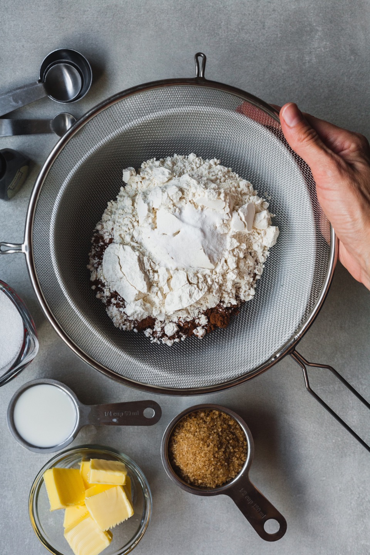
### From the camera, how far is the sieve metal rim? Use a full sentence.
The camera sees the sieve metal rim at a depth of 37.6 cm.

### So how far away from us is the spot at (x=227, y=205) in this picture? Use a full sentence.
From the lens, the spot at (x=227, y=205) is about 38.0 cm away.

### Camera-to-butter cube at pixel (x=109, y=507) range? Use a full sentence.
In camera coordinates, the butter cube at pixel (x=109, y=507) has a depth of 41.2 cm.

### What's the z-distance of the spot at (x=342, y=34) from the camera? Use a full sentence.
The spot at (x=342, y=34) has a depth from the camera of 44.0 cm.

